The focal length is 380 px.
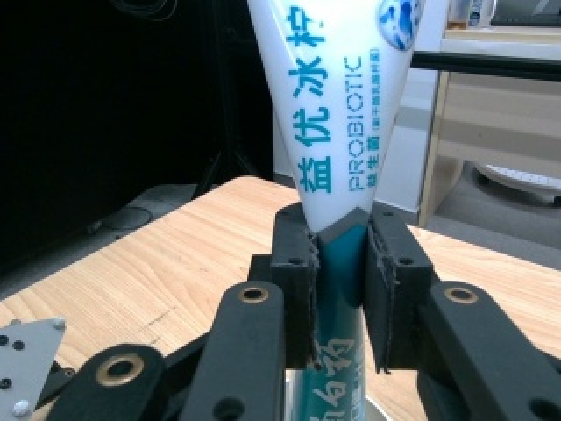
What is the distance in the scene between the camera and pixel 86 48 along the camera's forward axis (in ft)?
4.027

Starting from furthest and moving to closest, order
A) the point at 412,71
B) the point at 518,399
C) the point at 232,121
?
1. the point at 232,121
2. the point at 412,71
3. the point at 518,399

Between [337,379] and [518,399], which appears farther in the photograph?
[337,379]

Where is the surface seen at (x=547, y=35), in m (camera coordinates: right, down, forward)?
(0.758, -0.495, 1.031)

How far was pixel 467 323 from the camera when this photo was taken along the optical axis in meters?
0.060

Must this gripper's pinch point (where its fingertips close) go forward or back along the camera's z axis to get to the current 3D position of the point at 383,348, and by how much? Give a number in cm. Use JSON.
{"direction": "back", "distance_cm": 3.3}

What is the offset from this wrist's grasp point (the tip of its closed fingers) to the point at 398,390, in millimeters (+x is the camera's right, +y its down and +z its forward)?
(76, 132, 176)

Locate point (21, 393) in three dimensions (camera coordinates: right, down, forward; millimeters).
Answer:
(-111, 79, 169)

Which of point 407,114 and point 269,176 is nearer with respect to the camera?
point 407,114

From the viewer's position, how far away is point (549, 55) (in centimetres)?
92.2

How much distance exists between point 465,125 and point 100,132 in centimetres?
126.1

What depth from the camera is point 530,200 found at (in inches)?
65.36

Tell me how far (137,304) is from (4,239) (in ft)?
3.758

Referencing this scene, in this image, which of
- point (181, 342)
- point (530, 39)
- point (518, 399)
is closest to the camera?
point (518, 399)

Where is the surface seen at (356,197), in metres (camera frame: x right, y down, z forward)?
(0.018, -0.003, 0.087)

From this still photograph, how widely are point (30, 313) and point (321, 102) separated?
1.319ft

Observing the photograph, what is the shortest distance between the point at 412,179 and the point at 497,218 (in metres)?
0.452

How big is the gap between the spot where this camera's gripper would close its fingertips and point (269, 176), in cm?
149.4

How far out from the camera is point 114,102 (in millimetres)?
1356

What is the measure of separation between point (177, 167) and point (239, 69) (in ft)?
1.762

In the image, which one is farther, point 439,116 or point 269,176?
point 269,176

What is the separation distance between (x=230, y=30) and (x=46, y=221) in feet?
2.934

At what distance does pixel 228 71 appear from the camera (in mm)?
1310

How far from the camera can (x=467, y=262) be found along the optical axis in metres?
0.404

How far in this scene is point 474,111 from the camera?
1.224 meters

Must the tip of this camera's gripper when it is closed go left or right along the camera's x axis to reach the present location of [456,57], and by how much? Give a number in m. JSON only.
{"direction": "right", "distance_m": 0.424}

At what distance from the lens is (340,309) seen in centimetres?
9.2
